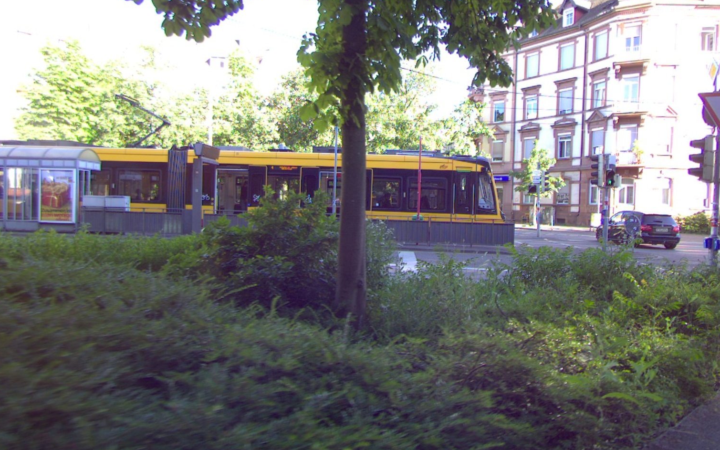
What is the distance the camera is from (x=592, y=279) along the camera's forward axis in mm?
6471

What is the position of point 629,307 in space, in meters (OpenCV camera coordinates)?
(2.97, 0.87, 5.18)

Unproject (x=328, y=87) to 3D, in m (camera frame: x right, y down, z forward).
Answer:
(-0.27, -1.16, 4.09)

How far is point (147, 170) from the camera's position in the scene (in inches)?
835

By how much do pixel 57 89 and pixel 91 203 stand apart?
77.0 feet

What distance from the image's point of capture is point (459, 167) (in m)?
18.0

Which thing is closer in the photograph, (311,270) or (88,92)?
(311,270)

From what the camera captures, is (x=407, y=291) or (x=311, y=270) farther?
(x=407, y=291)

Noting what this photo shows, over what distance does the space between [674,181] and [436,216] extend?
2601 centimetres

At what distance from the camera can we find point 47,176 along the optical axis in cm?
1663

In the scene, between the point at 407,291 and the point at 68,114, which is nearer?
the point at 407,291

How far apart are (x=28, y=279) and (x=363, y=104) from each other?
2.92m

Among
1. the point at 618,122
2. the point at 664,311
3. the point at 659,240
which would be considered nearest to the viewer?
the point at 664,311

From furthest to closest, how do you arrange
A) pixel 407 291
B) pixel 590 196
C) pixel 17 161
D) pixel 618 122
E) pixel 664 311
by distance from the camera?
pixel 590 196 → pixel 618 122 → pixel 17 161 → pixel 407 291 → pixel 664 311

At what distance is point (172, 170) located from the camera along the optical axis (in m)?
18.7

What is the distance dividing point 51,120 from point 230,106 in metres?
14.5

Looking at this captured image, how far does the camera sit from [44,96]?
3513 cm

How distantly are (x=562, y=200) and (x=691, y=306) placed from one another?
123ft

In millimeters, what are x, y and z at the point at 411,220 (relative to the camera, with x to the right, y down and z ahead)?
(1736, -144, 15967)

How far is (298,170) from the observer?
59.6 ft

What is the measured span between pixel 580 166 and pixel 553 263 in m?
34.5

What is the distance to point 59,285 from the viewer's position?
357 centimetres

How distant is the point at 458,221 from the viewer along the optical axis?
15857 millimetres
